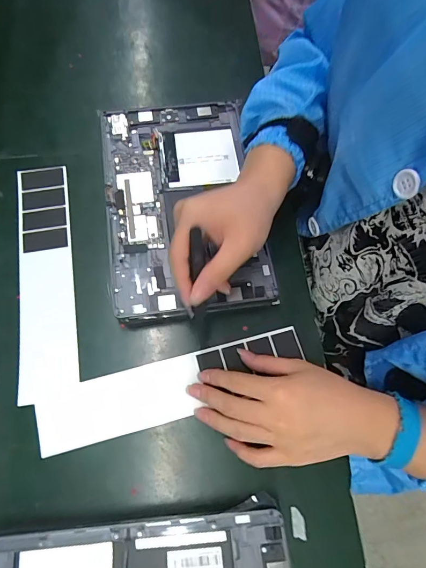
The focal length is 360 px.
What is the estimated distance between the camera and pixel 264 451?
0.328 meters

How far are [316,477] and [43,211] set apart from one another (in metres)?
0.396

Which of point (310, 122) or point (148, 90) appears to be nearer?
point (310, 122)

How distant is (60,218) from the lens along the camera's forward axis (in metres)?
0.404

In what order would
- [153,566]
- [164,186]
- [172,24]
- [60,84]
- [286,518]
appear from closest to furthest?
[153,566] → [286,518] → [164,186] → [60,84] → [172,24]

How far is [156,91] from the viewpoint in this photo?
471 millimetres

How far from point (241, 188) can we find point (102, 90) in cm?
29.6

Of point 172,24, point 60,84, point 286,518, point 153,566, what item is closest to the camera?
point 153,566

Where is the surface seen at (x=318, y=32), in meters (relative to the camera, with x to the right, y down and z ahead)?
(0.102, -0.245, 0.350)

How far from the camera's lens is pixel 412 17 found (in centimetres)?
23.2

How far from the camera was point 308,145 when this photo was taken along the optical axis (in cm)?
36.4

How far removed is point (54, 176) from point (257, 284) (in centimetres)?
27.4

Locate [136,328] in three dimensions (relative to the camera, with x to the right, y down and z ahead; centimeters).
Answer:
(-8.2, 4.6, 38.0)

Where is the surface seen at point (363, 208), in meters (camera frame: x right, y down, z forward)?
(0.121, -0.062, 0.299)

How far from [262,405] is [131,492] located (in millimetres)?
145

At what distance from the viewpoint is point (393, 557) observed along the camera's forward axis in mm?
1007

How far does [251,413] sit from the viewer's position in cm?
32.3

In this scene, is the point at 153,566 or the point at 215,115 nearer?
the point at 153,566

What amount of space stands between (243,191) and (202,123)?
6.73 inches

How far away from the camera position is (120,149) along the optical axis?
0.411 meters

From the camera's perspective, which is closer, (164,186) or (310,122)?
(310,122)

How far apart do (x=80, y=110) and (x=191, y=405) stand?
385 millimetres

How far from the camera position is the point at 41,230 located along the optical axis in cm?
39.9
